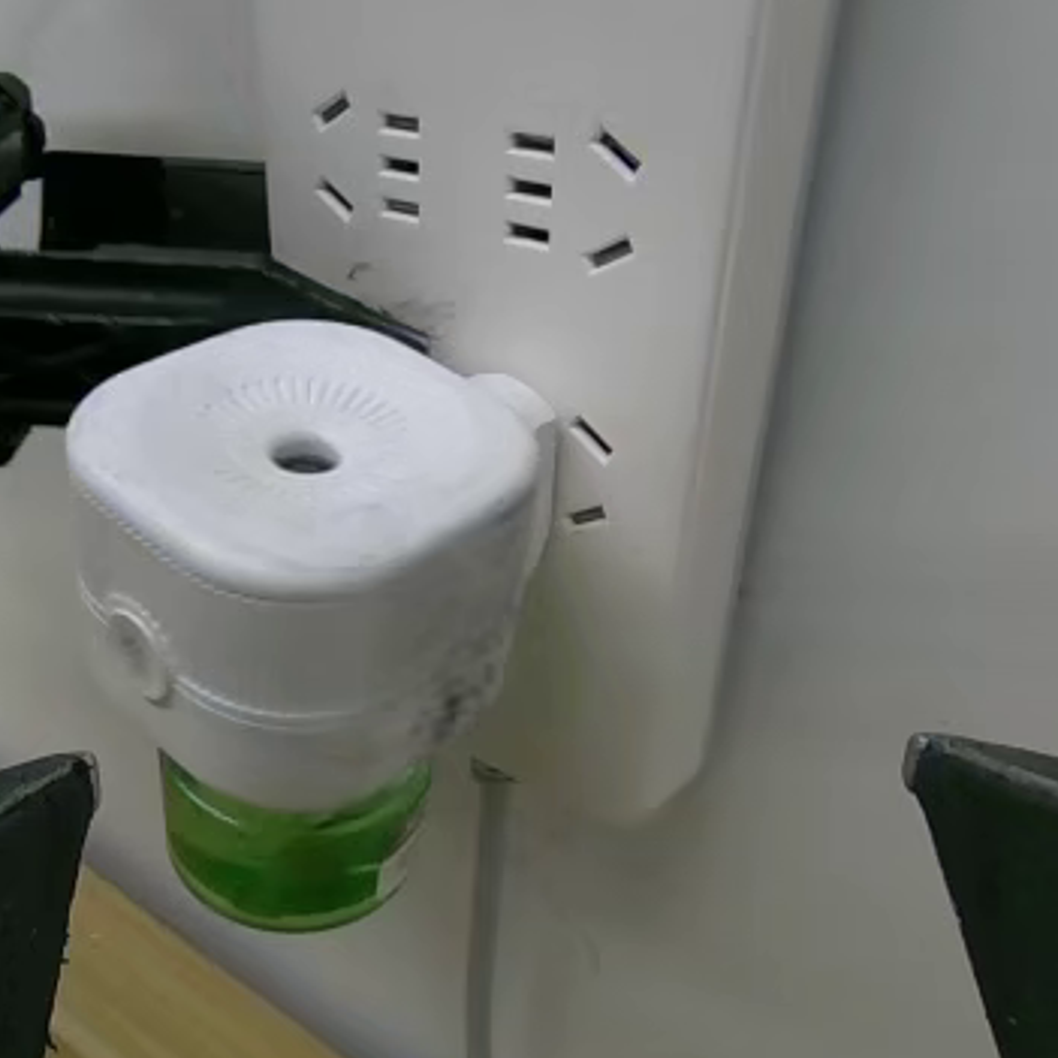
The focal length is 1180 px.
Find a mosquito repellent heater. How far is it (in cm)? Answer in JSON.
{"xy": [299, 559], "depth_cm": 11.9}
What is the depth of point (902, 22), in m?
0.150
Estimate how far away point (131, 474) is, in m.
0.125
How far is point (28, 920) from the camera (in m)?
0.087
